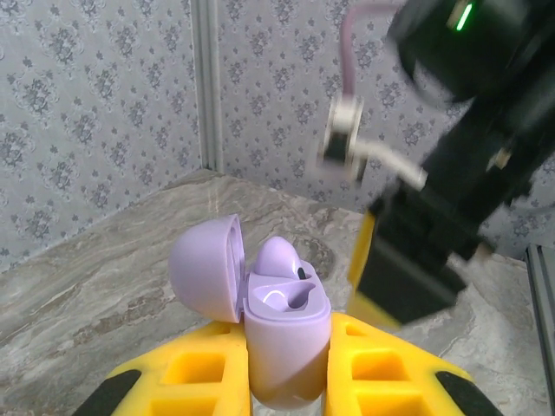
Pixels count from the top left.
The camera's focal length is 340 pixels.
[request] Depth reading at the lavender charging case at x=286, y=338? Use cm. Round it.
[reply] approximately 7 centimeters
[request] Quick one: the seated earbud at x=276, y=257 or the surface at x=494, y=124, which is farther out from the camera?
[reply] the surface at x=494, y=124
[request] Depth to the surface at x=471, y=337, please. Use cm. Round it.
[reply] approximately 44 centimeters
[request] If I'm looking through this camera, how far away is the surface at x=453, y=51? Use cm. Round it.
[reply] approximately 16 centimeters
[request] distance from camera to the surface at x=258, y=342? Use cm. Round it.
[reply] approximately 7 centimeters
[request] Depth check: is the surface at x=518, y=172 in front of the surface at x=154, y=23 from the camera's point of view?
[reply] yes
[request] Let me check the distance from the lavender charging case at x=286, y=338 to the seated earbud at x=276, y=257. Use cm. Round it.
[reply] approximately 2 centimeters
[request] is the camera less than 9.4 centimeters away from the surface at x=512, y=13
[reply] no
